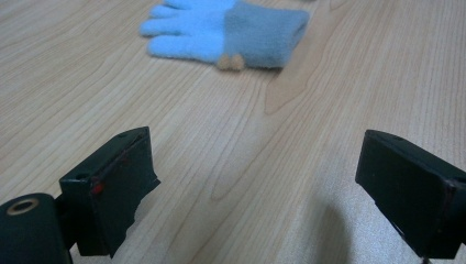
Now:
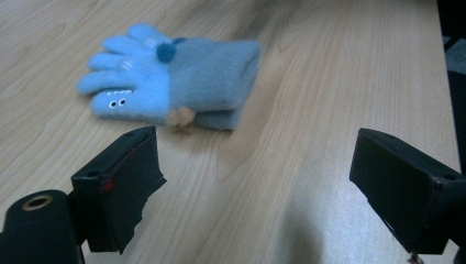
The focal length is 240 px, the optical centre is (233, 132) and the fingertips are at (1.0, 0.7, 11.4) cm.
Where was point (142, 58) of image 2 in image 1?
[200, 13]
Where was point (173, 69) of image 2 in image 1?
[228, 25]
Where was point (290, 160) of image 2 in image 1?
[339, 101]
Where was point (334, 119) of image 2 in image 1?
[386, 71]
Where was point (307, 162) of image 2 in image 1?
[356, 105]
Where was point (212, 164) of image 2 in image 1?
[260, 99]
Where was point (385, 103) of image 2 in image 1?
[443, 59]
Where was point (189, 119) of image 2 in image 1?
[240, 65]
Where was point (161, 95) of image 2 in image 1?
[215, 43]
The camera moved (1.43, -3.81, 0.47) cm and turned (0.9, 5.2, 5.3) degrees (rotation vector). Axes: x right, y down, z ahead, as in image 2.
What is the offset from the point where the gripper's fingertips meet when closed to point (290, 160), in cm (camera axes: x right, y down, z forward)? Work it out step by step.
Same point in image 1: (339, 101)
Lens distortion: small
With the camera's turn undone = (339, 101) rotated by (-0.9, -5.2, -5.3) degrees = (311, 97)
Shift in y = 97 - 160 = -63 px
Pixels from centre = 97 - 132 = -35 px
Depth = (focal length × move down - pixels from centre × move ahead) / shift = (240 × (-3.81) - (-35) × 0.47) / (-63) = (-914.4 - (-16.45)) / (-63) = -897.95 / (-63) = 14.3 cm
Right of the camera = (x - centre x) × depth / focal length = (290 - 233) × 14.3 / 240 = 3.4 cm
Down from the camera = (y - centre y) × depth / focal length = (160 - 132) × 14.3 / 240 = 1.7 cm
From the fingertips = (right, down, depth) - fingertips = (3.4, 1.7, 14.3) - (1.0, 0.7, 11.4) = (2.4, 1.0, 2.9) cm
Would the fingertips close on that exact spot? no
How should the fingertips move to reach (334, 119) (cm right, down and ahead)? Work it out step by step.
Same point in image 1: (386, 71)
Lens distortion: small
With the camera's turn undone = (386, 71) rotated by (-0.9, -5.2, -5.3) degrees = (351, 66)
Shift in y = 66 - 119 = -53 px
Pixels from centre = 66 - 132 = -66 px
Depth = (focal length × move down - pixels from centre × move ahead) / shift = (240 × (-3.81) - (-66) × 0.47) / (-53) = (-914.4 - (-31.02)) / (-53) = -883.38 / (-53) = 16.7 cm
Right of the camera = (x - centre x) × depth / focal length = (334 - 233) × 16.7 / 240 = 7.0 cm
Down from the camera = (y - centre y) × depth / focal length = (119 - 132) × 16.7 / 240 = -0.9 cm
From the fingertips = (right, down, depth) - fingertips = (7.0, -0.9, 16.7) - (1.0, 0.7, 11.4) = (6.0, -1.6, 5.3) cm
Would the fingertips close on that exact spot? no
